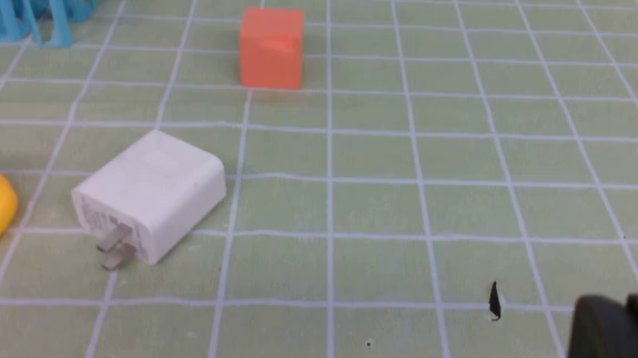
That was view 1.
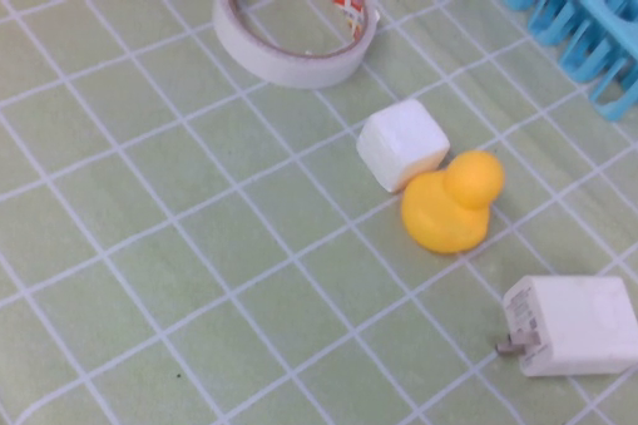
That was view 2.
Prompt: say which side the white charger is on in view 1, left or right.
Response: left

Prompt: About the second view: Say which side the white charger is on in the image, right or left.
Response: right

